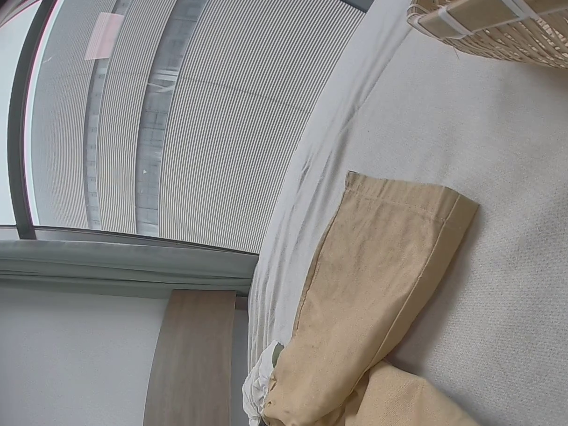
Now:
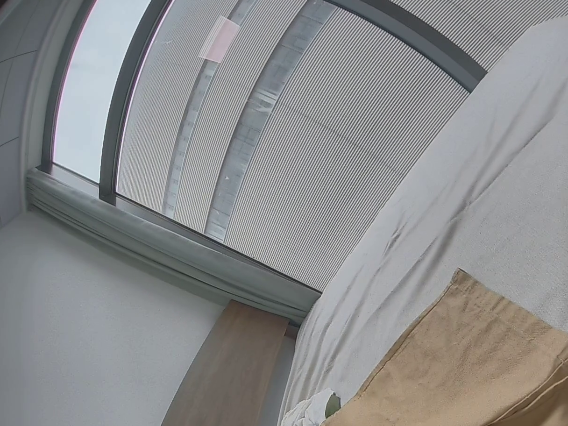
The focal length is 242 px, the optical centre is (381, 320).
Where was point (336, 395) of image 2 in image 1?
[280, 344]
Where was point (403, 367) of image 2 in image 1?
[319, 290]
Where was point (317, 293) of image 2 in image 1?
[255, 255]
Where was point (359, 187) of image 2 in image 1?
[269, 135]
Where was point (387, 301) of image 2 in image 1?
[302, 233]
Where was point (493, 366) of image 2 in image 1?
[386, 252]
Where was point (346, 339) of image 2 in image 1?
[279, 287]
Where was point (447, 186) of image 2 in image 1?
[342, 102]
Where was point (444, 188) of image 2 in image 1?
[340, 106]
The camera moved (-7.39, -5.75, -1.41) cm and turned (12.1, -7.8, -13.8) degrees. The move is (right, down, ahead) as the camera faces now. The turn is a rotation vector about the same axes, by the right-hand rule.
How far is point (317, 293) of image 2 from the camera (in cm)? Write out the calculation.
In image 1: (255, 255)
Lens distortion: too large to triangulate
Depth: about 139.6 cm
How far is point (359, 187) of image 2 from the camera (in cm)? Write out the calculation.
In image 1: (269, 135)
Lens distortion: too large to triangulate
Depth: about 108.9 cm
